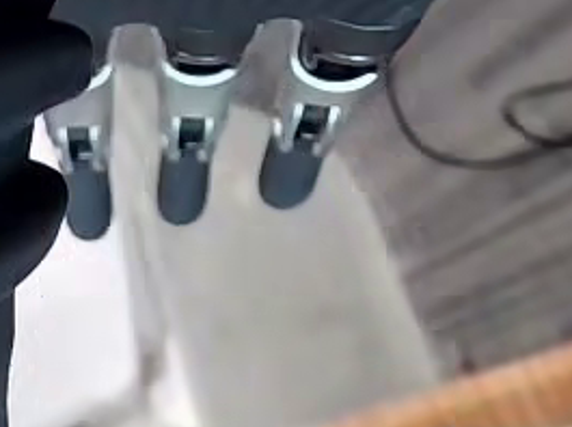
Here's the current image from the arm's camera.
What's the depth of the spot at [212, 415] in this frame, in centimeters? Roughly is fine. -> ~54 centimeters.
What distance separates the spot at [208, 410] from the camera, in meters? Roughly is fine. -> ~0.54 meters.
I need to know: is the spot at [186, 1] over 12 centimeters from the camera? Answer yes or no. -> No.
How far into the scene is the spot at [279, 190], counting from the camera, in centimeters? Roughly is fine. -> ~18 centimeters.
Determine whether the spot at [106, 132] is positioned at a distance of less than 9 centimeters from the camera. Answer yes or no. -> No.
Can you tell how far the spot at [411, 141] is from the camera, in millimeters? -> ~821 millimeters.
